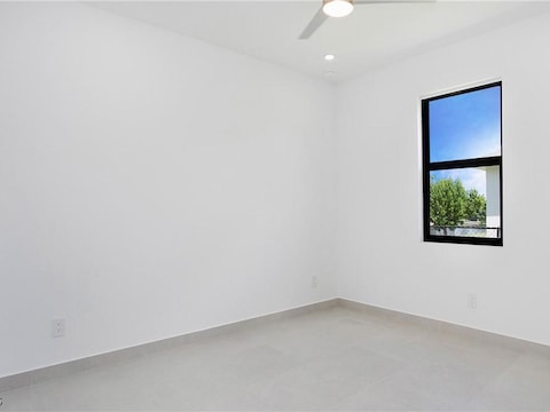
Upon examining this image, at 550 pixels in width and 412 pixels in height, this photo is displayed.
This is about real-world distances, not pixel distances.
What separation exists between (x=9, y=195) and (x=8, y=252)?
36cm

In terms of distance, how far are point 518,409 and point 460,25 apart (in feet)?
9.02

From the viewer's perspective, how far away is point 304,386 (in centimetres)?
247

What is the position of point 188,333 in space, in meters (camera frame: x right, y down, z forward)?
(-0.72, 1.07, 3.38)

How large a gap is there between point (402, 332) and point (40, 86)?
341 centimetres

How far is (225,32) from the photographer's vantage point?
3.32 meters

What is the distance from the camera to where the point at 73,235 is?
9.34 ft

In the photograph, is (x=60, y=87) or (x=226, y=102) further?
(x=226, y=102)

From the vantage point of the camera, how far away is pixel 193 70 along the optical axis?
3452 mm

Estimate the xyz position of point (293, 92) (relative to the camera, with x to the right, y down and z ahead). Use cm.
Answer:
(21, -121, 420)

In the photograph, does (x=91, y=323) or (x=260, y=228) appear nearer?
(x=91, y=323)

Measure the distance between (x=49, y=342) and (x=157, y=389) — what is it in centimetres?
84

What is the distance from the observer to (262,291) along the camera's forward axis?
12.8 ft

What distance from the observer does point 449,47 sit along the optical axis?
3.47 m

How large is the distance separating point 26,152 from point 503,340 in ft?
12.3

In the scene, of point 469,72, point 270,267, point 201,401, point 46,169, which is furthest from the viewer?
point 270,267

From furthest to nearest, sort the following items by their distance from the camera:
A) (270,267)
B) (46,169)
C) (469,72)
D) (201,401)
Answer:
(270,267) → (469,72) → (46,169) → (201,401)

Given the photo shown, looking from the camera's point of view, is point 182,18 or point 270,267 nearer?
point 182,18

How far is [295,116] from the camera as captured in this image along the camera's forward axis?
422cm

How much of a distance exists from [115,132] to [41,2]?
926 millimetres

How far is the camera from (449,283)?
3.47 meters

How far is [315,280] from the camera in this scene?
4381 mm

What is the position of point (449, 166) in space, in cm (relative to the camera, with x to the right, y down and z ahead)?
(165, -37, 362)
